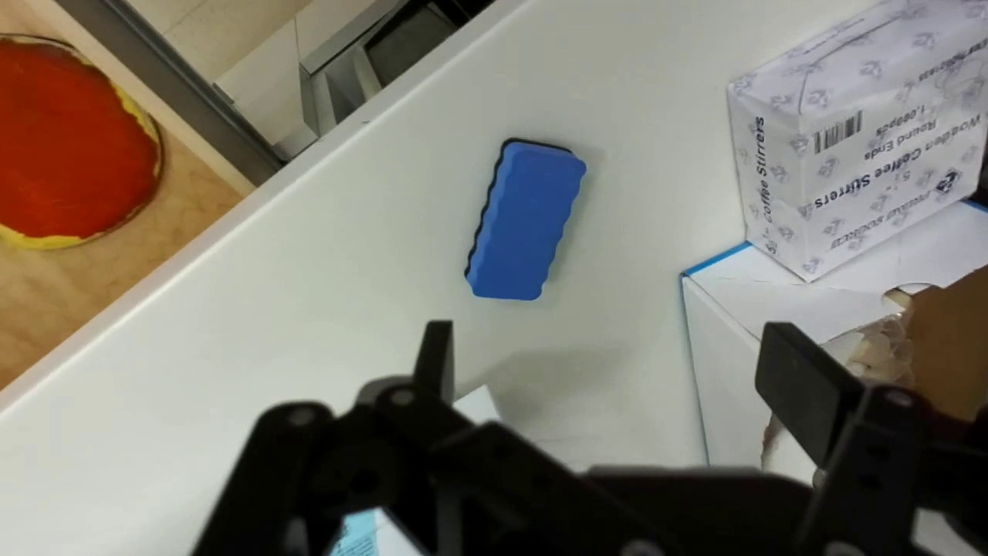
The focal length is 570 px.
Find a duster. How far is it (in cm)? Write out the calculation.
Location: (529, 218)
Edge pixels: (499, 299), (548, 143)
Span in the image = √((548 - 499)² + (299 - 143)²) = 164 px
Real span ≈ 10.9 cm
Depth = focal length · real span / span in the image = 570 · 10.9 / 164 = 37.9 cm
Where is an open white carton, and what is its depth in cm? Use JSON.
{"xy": [726, 363], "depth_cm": 45.4}
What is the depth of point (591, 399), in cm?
50.9
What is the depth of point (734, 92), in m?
0.37
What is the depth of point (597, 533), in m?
0.07
